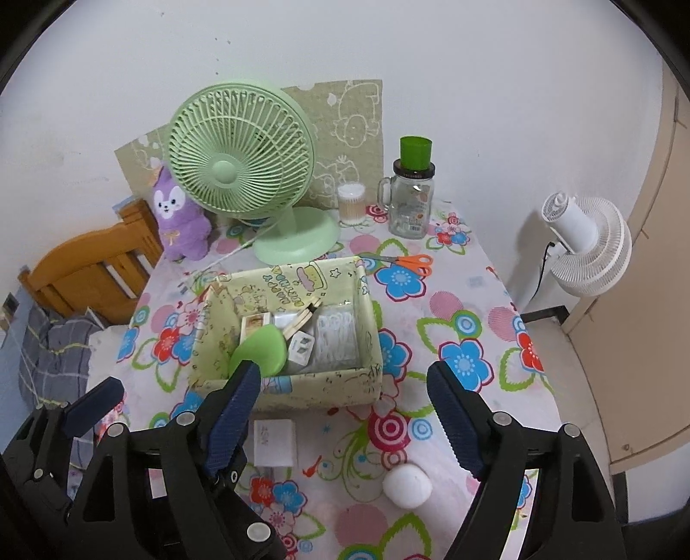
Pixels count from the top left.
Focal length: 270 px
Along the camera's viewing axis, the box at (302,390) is 0.231 m out.
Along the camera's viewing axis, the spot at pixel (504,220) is 0.636 m out.
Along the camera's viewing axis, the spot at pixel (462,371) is 0.311 m out.
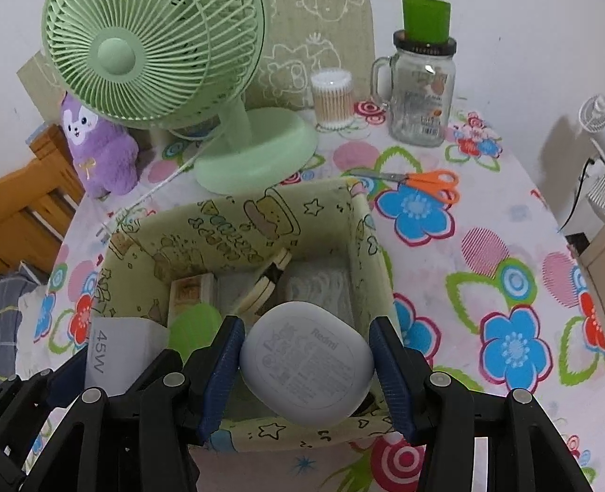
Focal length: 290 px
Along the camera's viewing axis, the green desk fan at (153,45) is 0.146 m out.
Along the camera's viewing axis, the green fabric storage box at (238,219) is 0.206 m out.
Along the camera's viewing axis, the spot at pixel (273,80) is 0.390 m out.
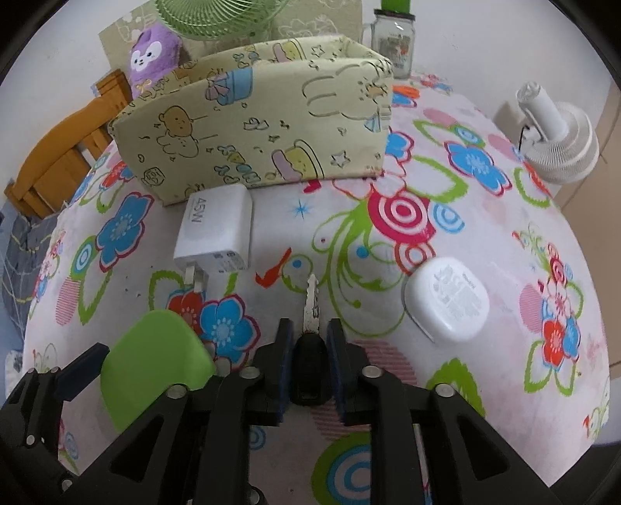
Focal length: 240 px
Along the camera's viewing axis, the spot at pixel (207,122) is 0.118 m out.
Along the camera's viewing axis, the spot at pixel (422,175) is 0.179 m out.
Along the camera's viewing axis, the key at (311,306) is 0.132 m out.
